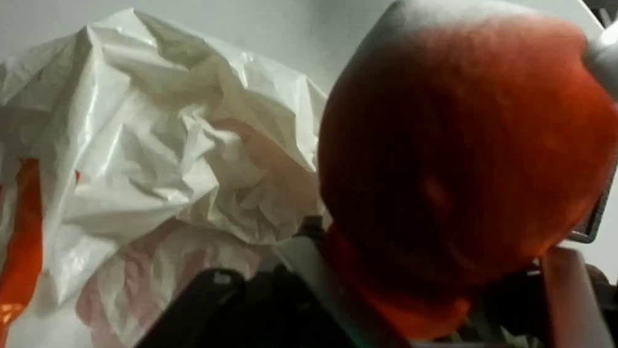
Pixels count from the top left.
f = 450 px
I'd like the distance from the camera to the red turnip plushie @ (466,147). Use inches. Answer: 4
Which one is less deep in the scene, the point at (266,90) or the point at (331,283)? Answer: point at (331,283)
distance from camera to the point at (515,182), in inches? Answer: 4
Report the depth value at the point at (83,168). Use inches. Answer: 11
